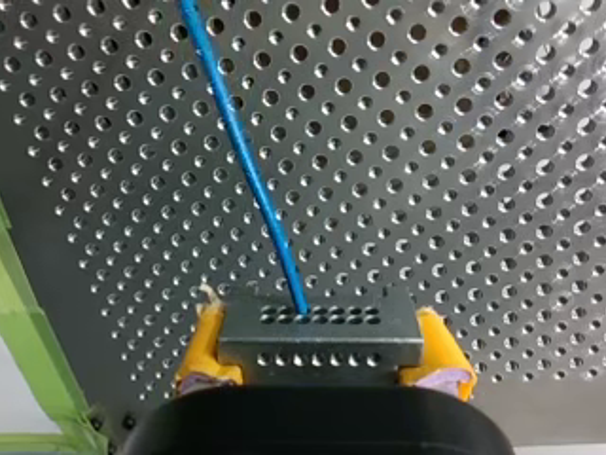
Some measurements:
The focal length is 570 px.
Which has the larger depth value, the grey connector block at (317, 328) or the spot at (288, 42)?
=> The spot at (288, 42) is the farther one.
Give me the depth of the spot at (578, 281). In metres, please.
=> It's roughly 0.342 metres from the lens.
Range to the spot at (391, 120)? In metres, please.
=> Approximately 0.311 metres.
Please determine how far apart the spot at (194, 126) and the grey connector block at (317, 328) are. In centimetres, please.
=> Roughly 22.4 centimetres in a straight line.
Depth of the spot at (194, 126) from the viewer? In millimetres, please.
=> The depth is 325 millimetres.
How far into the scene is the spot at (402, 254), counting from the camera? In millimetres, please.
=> 345 millimetres.
